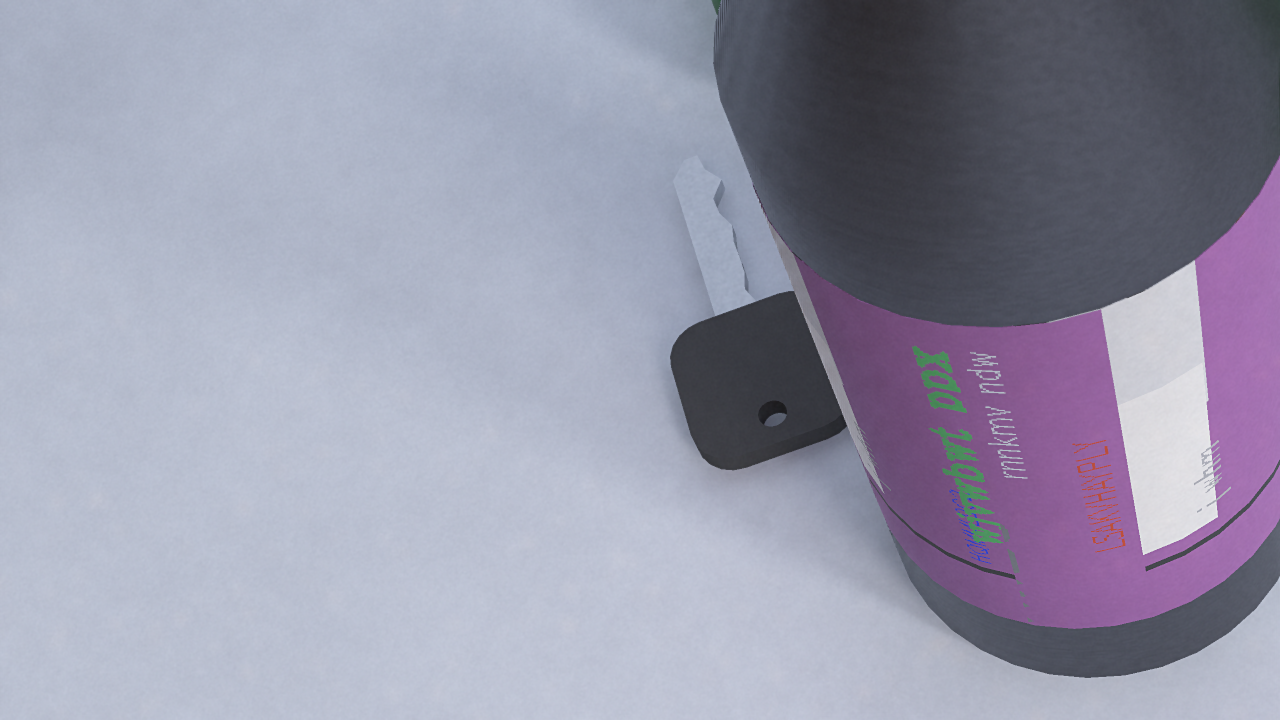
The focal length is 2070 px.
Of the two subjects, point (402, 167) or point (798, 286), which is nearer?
point (798, 286)

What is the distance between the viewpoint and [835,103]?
0.172 m

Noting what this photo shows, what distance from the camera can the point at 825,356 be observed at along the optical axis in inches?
8.47

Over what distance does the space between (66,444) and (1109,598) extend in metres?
0.163

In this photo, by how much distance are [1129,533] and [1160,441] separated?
0.018m

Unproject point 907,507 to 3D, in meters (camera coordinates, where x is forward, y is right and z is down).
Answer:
(0.231, 0.030, 0.016)

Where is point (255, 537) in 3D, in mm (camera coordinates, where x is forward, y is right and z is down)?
(296, -55, 25)

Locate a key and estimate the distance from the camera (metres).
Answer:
(744, 350), 0.285 metres

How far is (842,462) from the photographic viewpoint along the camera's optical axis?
0.276 metres

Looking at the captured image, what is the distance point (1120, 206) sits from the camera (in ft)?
0.562

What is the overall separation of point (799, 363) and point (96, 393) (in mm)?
112

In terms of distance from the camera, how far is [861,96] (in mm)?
170

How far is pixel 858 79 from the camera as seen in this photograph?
0.169 meters

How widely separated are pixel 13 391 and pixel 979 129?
20.1 centimetres

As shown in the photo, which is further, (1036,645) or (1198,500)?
(1036,645)

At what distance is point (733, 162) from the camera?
30.7cm

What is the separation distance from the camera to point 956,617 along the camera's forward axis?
25.3cm

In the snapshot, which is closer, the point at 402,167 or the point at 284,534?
the point at 284,534
